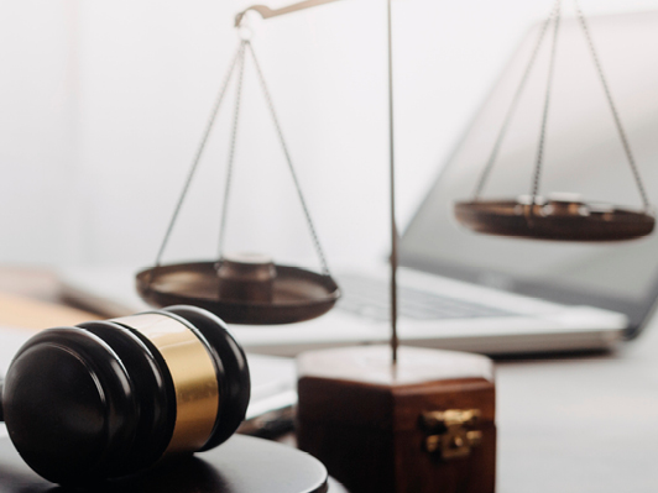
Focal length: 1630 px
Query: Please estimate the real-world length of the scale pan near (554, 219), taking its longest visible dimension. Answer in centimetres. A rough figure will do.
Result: approximately 7 centimetres
